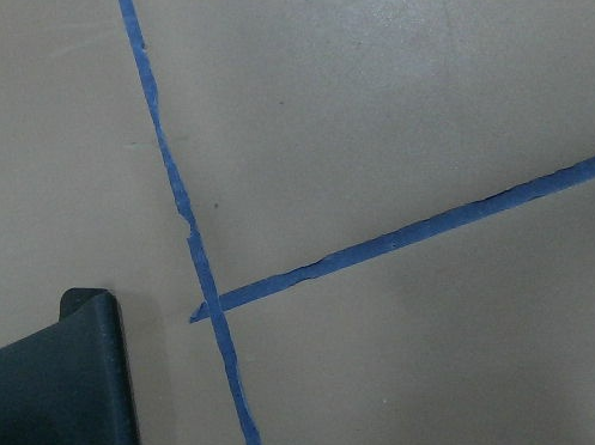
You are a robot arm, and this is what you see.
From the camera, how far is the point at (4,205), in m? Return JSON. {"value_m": 0.390}
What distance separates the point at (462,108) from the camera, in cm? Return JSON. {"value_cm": 30.4}
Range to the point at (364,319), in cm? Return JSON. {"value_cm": 31.1}
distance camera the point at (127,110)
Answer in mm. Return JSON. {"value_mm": 366}
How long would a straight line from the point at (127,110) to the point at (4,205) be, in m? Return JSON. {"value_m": 0.117}
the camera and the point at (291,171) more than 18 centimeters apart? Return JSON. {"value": true}
